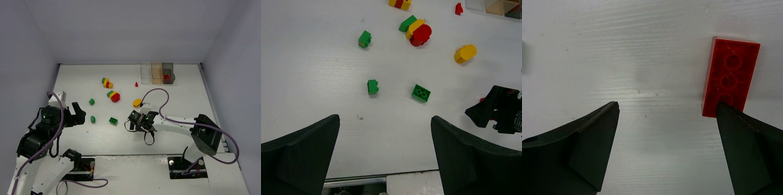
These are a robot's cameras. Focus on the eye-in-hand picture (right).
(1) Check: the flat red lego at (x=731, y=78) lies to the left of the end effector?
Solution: No
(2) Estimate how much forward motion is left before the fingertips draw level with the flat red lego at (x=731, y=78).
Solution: 1.2 cm
